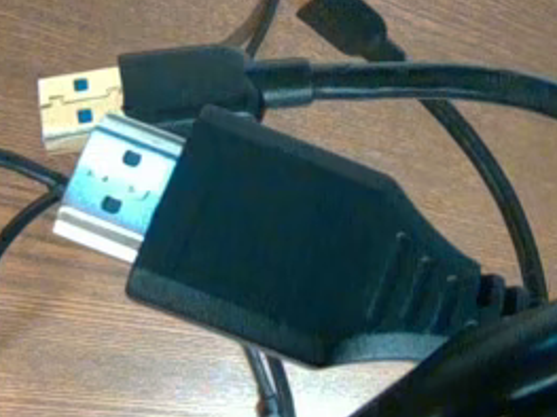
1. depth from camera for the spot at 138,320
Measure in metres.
0.356 m
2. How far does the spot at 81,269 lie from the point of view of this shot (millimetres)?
343 mm
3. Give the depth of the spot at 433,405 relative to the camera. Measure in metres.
0.070 m
